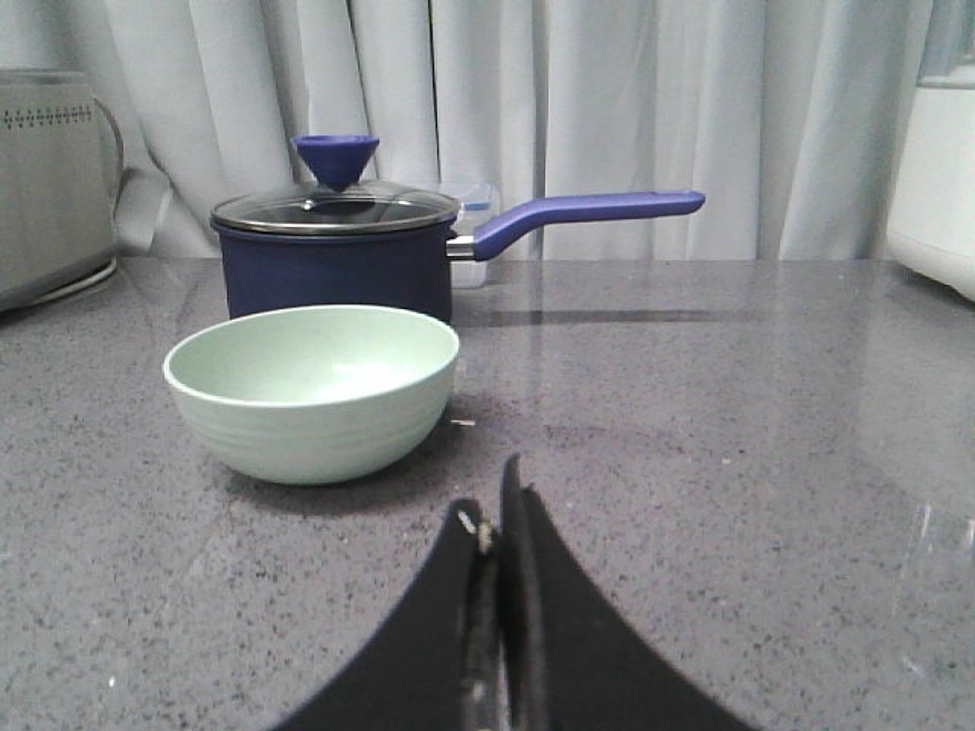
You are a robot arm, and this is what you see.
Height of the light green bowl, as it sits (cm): 5.6
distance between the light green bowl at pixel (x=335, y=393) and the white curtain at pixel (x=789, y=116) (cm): 56.3
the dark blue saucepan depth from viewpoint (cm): 46.6
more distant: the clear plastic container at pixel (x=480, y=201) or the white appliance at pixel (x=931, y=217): clear plastic container
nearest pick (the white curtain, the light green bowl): light green bowl
